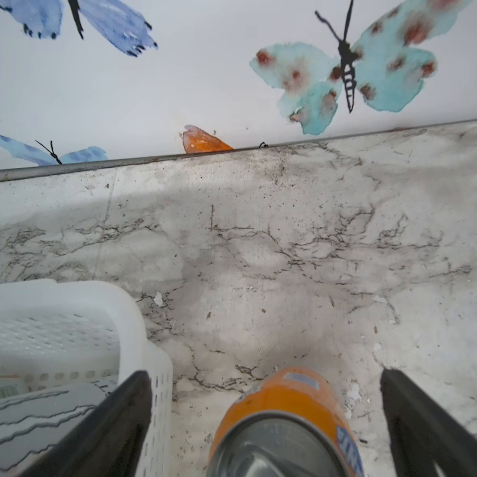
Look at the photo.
fingers to the white basket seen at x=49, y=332 how far
I need it in inches. Digits only. -> 6.7
